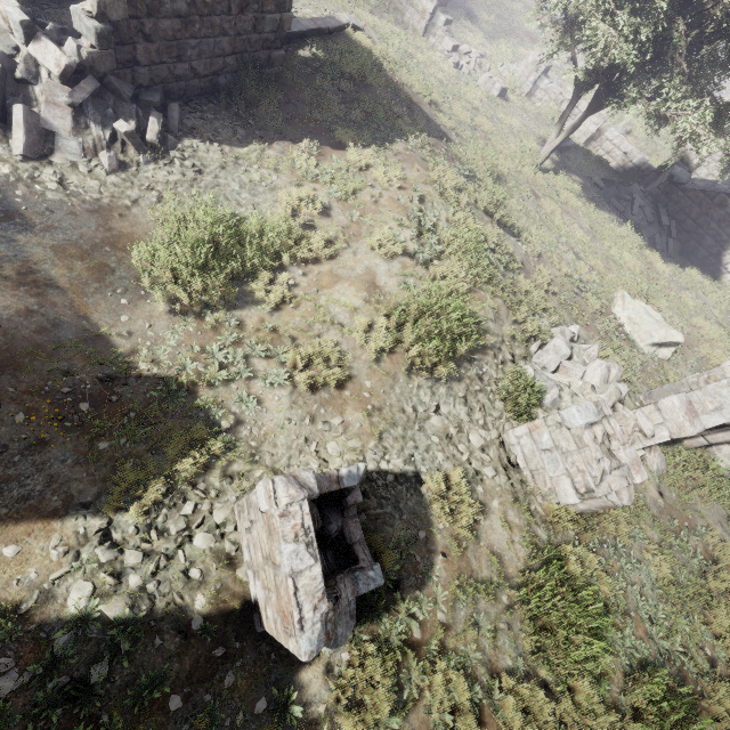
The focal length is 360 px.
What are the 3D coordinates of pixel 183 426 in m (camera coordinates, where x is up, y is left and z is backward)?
(-0.82, 2.45, -4.91)

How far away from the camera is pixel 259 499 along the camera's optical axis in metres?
3.13

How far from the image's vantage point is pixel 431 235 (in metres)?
8.20

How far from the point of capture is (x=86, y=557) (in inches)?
148

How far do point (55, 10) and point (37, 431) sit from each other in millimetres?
10588

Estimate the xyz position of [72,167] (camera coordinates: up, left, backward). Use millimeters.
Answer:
(3492, 5163, -6441)

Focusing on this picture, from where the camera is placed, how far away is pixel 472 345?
6730 mm

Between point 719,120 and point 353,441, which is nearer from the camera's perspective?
point 353,441

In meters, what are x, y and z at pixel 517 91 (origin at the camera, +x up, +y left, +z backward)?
(16.00, -8.92, -21.38)

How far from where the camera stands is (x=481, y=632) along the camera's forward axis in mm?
4652

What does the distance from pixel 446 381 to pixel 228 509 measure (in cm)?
405

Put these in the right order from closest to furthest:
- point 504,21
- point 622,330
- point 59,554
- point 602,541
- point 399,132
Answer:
point 59,554
point 602,541
point 399,132
point 622,330
point 504,21

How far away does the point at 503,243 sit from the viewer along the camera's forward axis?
970 centimetres

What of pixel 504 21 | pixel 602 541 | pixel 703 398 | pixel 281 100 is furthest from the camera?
pixel 504 21

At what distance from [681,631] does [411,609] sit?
15.4 ft

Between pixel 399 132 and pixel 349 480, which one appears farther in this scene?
pixel 399 132

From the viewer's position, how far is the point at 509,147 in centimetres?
1551

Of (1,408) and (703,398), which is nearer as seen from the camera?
(1,408)

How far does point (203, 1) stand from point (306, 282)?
245 inches

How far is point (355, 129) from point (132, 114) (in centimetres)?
529

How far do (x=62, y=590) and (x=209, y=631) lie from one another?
1.46 metres

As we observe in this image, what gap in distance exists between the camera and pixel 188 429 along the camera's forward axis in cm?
491

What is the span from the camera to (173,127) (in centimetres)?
802
